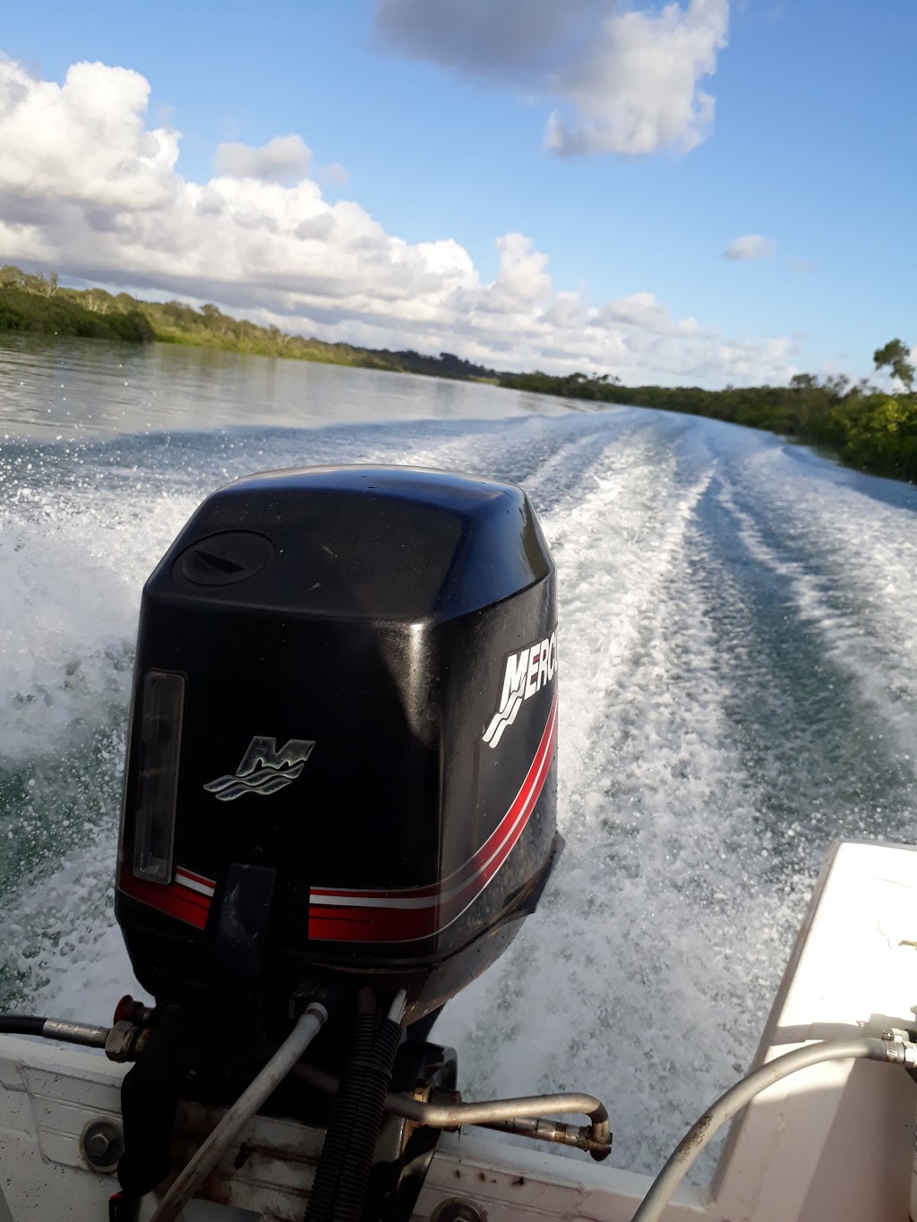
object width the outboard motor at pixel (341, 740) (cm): 39
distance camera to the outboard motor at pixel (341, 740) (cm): 119
